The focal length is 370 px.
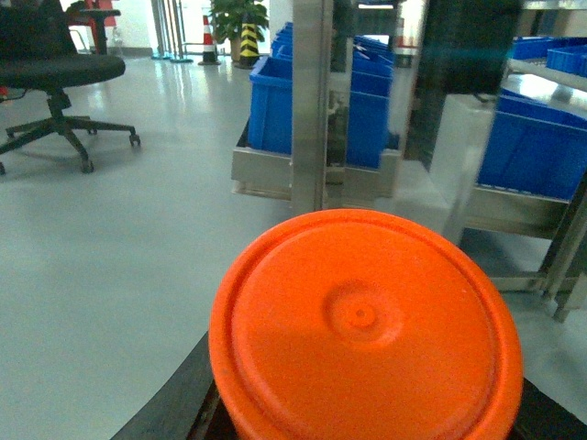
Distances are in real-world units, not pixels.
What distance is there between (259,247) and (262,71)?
2.838 feet

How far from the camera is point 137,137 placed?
191.5 centimetres

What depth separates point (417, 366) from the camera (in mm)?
62

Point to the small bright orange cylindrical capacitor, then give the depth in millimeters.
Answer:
(363,320), 63 millimeters

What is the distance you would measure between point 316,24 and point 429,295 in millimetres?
664

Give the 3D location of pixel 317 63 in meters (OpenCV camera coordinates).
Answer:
(0.032, -0.293, 0.653)

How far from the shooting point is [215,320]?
6.4 cm

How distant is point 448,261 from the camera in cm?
6.7

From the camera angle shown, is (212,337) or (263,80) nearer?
(212,337)

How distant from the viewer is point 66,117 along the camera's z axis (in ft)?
5.737

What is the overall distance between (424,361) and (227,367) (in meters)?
0.033

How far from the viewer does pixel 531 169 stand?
0.877 meters

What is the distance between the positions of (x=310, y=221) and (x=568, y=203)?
1028 millimetres

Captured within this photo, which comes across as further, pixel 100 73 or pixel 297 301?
pixel 100 73

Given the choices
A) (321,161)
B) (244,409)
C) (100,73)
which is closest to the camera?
(244,409)

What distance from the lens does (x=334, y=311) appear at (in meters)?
0.063

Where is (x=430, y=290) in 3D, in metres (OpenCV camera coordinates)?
(0.023, 0.011, 0.065)

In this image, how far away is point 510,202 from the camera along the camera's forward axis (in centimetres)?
86.6
